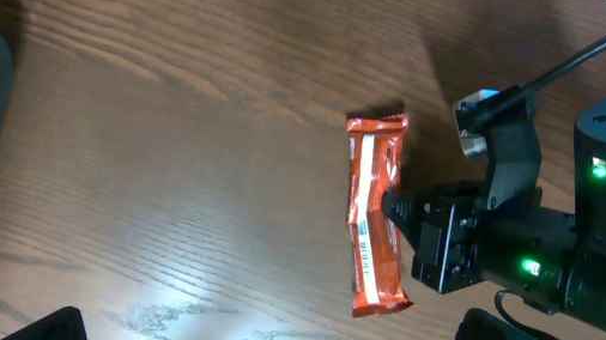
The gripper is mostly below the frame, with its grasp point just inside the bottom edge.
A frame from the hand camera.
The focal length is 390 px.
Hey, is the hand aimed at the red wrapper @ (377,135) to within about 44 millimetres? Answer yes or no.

No.

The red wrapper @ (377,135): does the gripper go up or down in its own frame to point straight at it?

Down.

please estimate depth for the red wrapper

345 millimetres.

